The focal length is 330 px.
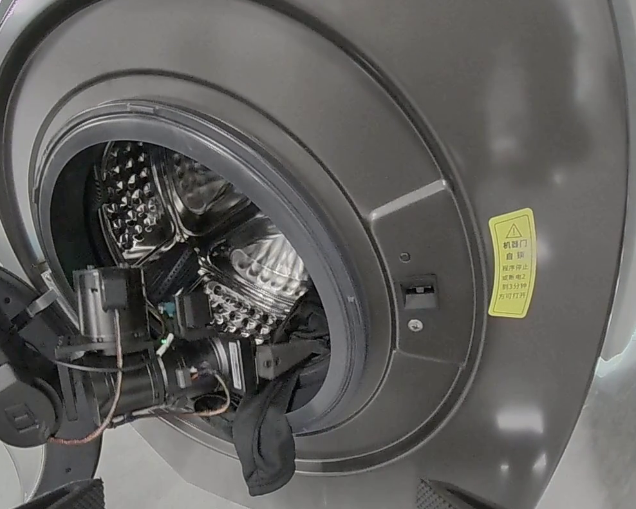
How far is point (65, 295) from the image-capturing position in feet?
1.011

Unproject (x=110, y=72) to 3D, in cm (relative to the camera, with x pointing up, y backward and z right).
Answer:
(11.1, -16.1, -11.3)

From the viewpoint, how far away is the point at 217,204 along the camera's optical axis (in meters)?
0.569

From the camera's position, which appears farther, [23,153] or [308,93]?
[23,153]

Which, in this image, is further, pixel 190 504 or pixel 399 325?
pixel 190 504

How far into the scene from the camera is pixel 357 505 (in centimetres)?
32.7

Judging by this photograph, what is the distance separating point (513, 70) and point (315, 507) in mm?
488

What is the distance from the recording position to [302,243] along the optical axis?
180 millimetres

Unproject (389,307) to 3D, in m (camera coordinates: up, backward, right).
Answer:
(-0.029, -0.188, 0.041)

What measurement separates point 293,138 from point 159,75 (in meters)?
0.081

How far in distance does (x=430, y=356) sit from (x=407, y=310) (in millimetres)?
35

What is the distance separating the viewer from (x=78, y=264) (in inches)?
11.84

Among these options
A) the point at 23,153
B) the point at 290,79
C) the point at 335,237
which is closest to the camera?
the point at 290,79

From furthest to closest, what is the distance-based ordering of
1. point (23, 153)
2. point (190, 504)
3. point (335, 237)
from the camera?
1. point (190, 504)
2. point (23, 153)
3. point (335, 237)

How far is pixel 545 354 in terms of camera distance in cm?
15.9

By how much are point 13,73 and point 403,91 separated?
10.30 inches

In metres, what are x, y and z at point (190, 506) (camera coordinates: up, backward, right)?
(-0.505, -0.519, -0.242)

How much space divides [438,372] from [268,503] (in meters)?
0.429

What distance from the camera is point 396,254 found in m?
0.170

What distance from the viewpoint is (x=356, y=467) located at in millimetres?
278

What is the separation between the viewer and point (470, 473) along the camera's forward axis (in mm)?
229

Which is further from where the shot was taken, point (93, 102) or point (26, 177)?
point (26, 177)

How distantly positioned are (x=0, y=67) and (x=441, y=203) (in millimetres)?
300
